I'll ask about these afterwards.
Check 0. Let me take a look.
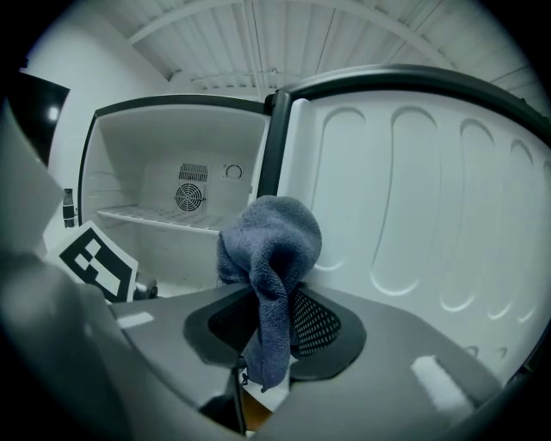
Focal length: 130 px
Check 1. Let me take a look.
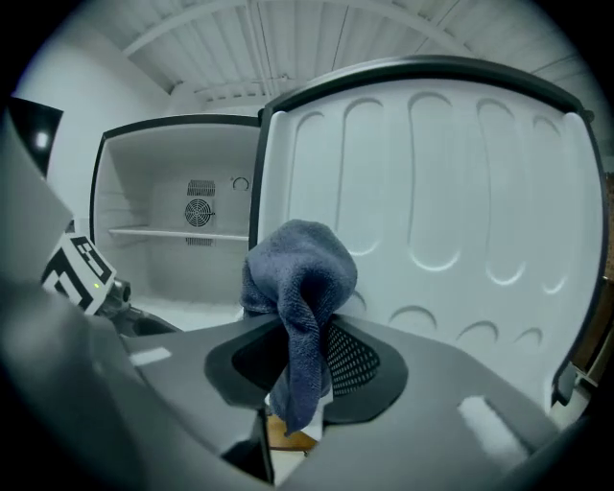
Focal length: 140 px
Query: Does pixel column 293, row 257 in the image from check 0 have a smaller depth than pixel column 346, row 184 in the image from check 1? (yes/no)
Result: yes
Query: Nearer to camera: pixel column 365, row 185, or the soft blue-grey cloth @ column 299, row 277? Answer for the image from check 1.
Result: the soft blue-grey cloth @ column 299, row 277
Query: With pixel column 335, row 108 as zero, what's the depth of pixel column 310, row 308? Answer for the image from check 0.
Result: -2.6 cm
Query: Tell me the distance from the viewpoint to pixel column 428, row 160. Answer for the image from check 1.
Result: 8.4 cm
